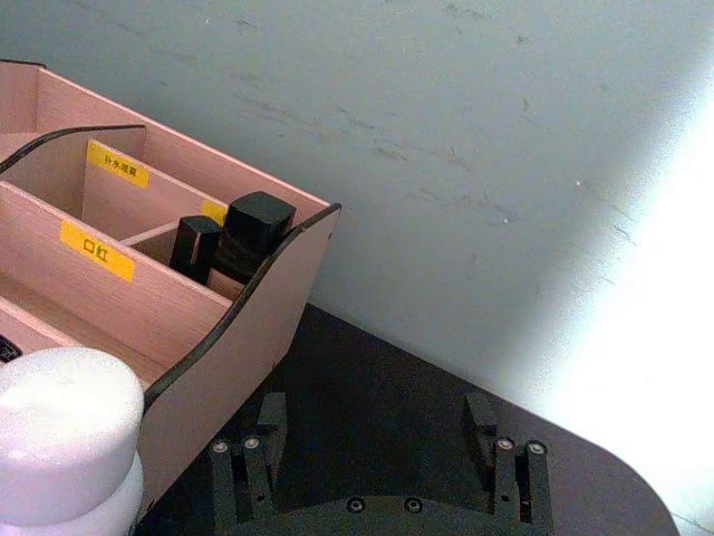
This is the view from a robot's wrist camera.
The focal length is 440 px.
- Which has more distance from the camera: pixel (398, 132) or pixel (350, 317)?
= pixel (350, 317)
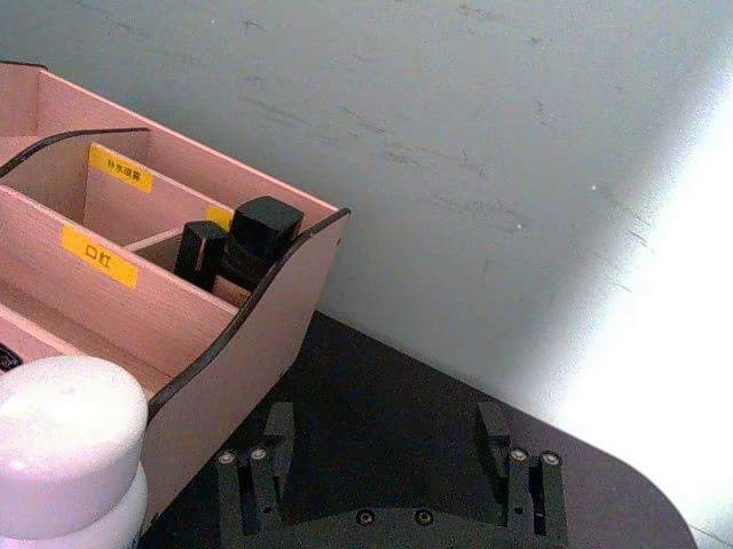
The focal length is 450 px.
- Which has more distance from the camera: pixel (229, 472) or pixel (682, 422)?
= pixel (682, 422)
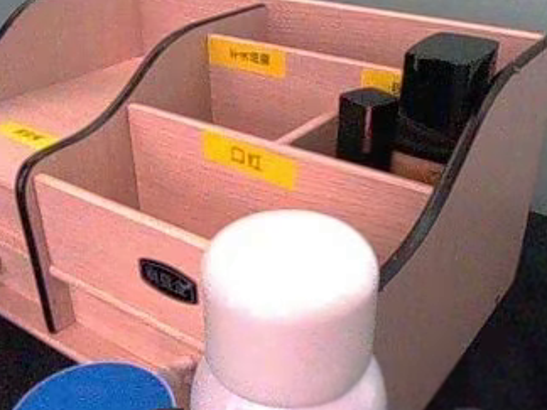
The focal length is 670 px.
- Which has more distance from the camera: pixel (532, 98) or pixel (262, 53)?
= pixel (262, 53)
